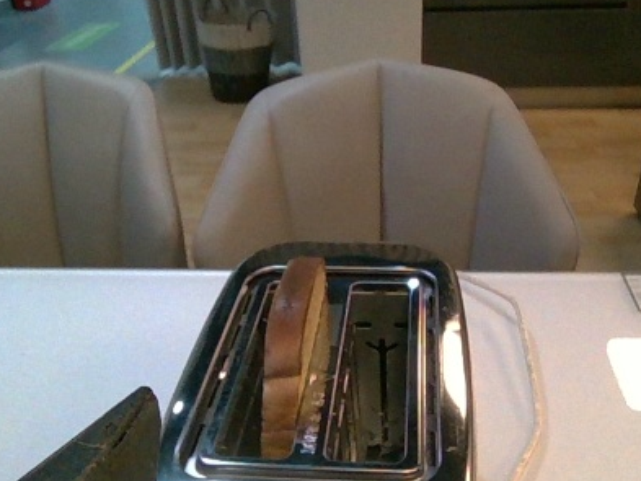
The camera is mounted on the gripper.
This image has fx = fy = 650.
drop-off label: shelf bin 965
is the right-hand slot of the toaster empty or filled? empty
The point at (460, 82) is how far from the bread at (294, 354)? 0.654 meters
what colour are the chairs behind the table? beige-grey
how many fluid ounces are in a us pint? there are 16 us fluid ounces in a us pint.
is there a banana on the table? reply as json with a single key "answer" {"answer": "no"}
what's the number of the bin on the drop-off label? the label says bin 965.
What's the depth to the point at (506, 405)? 0.559 meters
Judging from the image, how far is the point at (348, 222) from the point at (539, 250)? 0.267 meters
